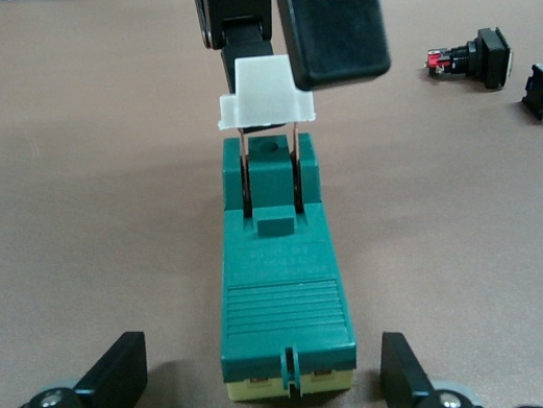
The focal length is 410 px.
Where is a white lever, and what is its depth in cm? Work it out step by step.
Pixel: (264, 95)
Edge pixels: (261, 57), (267, 125)
Size in the image = √((267 - 261)² + (125 - 57)²) = 68 px
True size ≈ 2.8 cm
Distance from the camera = focal length × true size / size in the image = 410 × 2.8 / 68 = 16.9 cm
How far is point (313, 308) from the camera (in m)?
0.138
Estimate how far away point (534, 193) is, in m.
0.228
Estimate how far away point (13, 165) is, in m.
0.263
